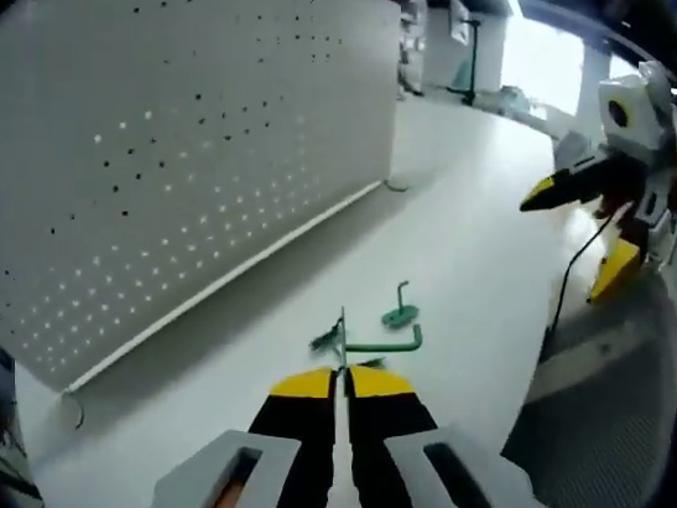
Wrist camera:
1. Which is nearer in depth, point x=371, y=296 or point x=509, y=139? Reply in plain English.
It looks like point x=371, y=296 is nearer.
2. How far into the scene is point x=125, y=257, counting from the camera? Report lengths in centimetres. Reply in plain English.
20.2 centimeters from the camera.
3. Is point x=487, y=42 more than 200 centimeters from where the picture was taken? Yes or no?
yes
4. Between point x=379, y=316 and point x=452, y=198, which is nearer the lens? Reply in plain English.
point x=379, y=316
